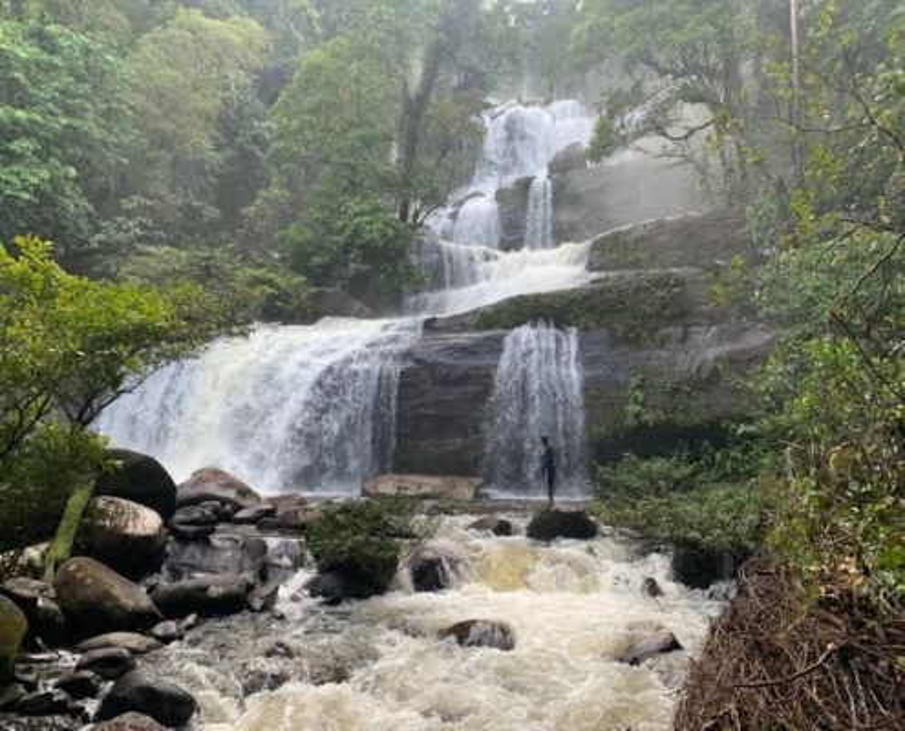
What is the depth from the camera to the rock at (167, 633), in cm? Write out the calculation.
Edges: (150, 632), (185, 632)
Actual span across the line of sight: about 41.9 cm
Span in the image = 185 - 150 = 35 px
Focal length: about 680 px
Depth = focal length * actual span / span in the image = 680 * 41.9 / 35 = 814.1 cm
